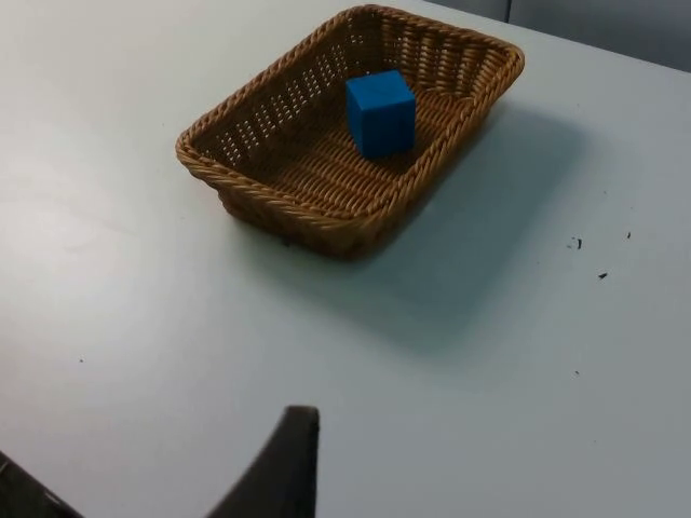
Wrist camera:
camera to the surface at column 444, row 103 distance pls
64.3 cm.

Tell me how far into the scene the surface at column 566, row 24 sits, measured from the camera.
Depth: 77.9 cm.

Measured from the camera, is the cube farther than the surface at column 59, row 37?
No.

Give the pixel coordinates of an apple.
The camera can't see the apple from here.

